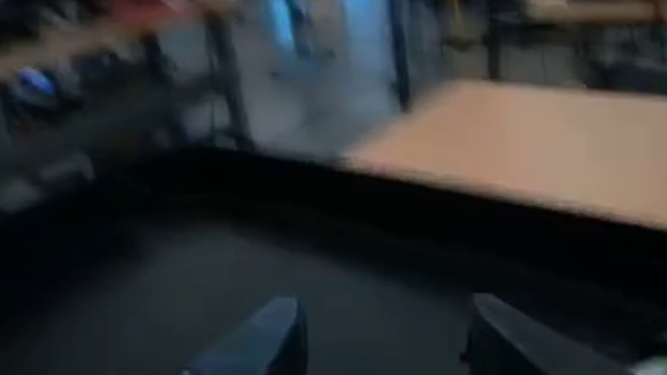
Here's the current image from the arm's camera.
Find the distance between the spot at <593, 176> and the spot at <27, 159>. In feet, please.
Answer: 6.7 feet
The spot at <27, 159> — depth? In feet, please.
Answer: 7.0 feet
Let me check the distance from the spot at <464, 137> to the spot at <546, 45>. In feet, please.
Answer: 8.4 feet
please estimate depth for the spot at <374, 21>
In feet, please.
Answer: 13.3 feet
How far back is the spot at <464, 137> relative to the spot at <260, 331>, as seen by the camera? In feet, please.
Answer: 2.1 feet
